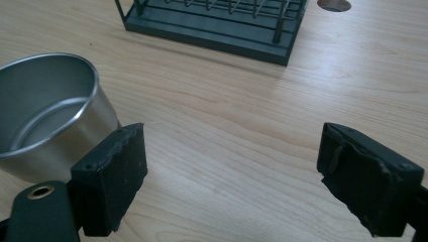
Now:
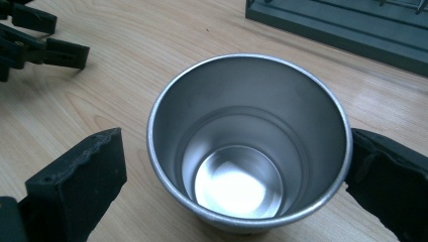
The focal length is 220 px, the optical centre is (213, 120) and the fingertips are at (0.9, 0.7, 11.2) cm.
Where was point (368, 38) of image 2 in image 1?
[221, 37]
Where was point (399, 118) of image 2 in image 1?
[230, 91]
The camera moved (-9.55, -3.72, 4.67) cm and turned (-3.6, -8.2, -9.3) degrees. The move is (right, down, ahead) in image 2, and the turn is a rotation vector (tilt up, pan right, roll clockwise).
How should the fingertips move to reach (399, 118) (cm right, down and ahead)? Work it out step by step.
In image 1: (230, 91)
Lens distortion: small
With the camera's turn undone = (230, 91) rotated by (3.6, 8.2, 9.3) degrees = (268, 82)
Shift in x = 268 - 399 = -131 px
Pixels from centre = 268 - 213 = 55 px
Depth = (focal length * move right - pixels from centre * move ahead) / shift = (220 * (-9.55) - 55 * 4.67) / (-131) = (-2101 - 256.85) / (-131) = -2357.85 / (-131) = 18.0 cm
Right of the camera ≈ 15.4 cm
Down from the camera ≈ -0.2 cm
From the fingertips = (right, down, depth) - fingertips = (15.4, -0.2, 18.0) - (0.9, 0.7, 11.2) = (14.5, -0.9, 6.8) cm
Is that point where the fingertips would close? no
